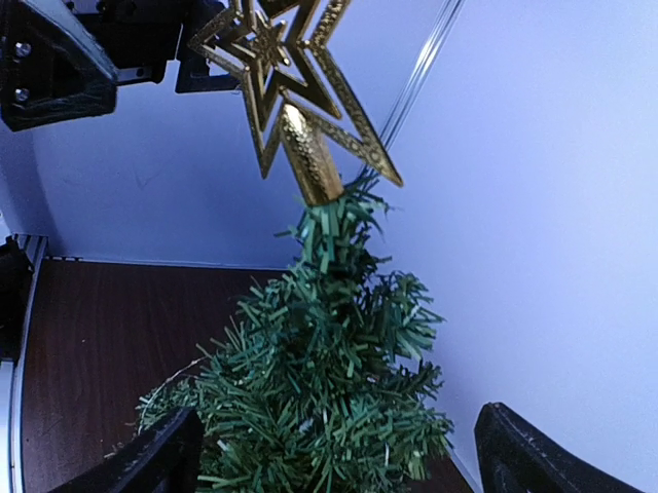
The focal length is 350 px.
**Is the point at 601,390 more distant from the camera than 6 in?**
Yes

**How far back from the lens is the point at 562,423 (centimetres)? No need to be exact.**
Around 45 cm.

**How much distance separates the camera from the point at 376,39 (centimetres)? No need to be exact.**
Close to 66 cm.

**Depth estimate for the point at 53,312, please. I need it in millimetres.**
Roughly 460 mm.

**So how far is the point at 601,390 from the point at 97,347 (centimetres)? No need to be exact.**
Approximately 82 cm.

